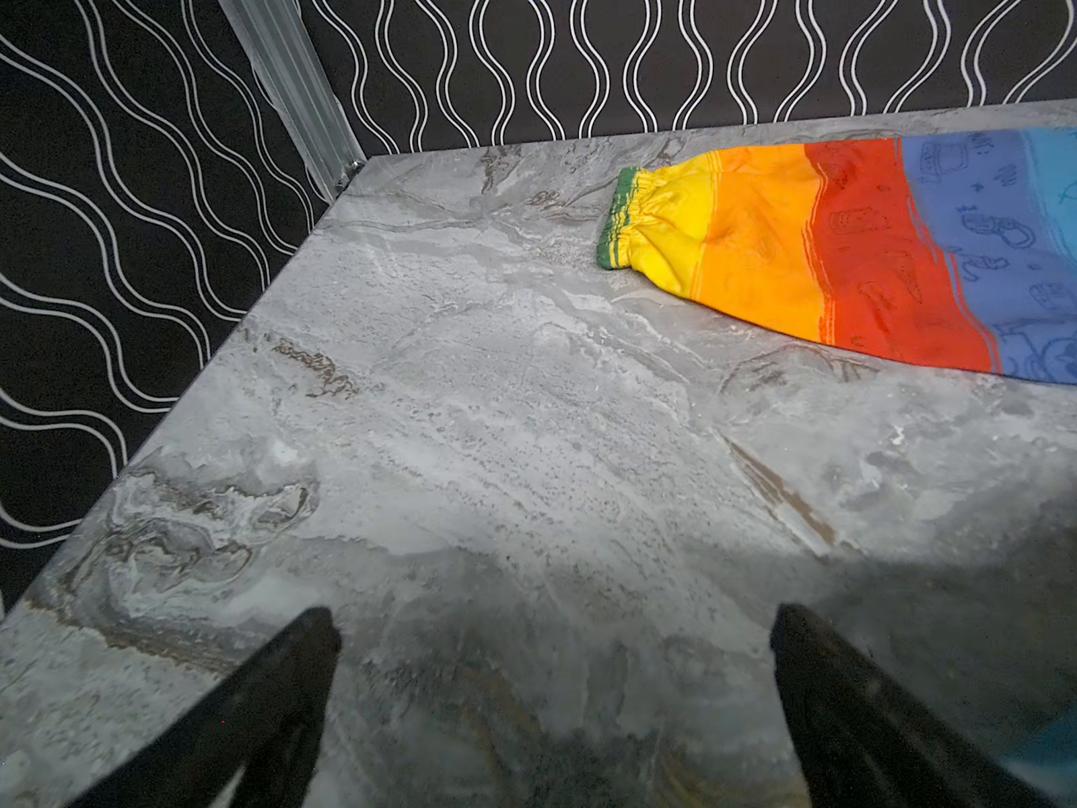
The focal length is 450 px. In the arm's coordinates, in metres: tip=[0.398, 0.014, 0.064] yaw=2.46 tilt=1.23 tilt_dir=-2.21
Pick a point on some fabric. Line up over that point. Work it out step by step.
Fabric: at (1016, 254)
Spot straight below the gripper: (580, 699)
Gap right in the picture ≈ 0.214 m
Gap up in the picture ≈ 0.153 m
Picture right, in the arm's axes = (cos(yaw), sin(yaw)) = (cos(2.46), sin(2.46)) = (-0.777, 0.630)
Picture up, in the arm's axes = (-sin(yaw), cos(yaw)) = (-0.630, -0.777)
Move = gap right × picture right + gap up × picture up = 0.214 × (-0.777, 0.630) + 0.153 × (-0.630, -0.777) = (-0.263, 0.016) m
Goal = tip + move = (0.398, 0.014) + (-0.263, 0.016) = (0.135, 0.030) m
Distance to move = √((-0.263)² + 0.016²) = 0.263 m
Already lined up (within 0.02 m)? 0.263 ≥ 0.02, so no
